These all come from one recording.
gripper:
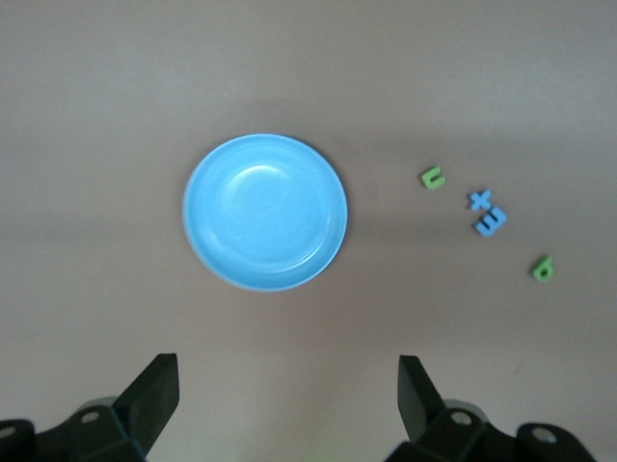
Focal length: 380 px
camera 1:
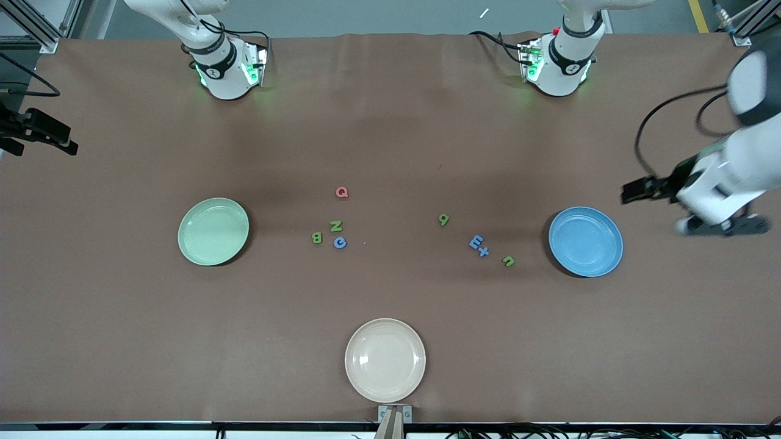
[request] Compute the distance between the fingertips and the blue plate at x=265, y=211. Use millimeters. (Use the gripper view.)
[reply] Approximately 332 mm.
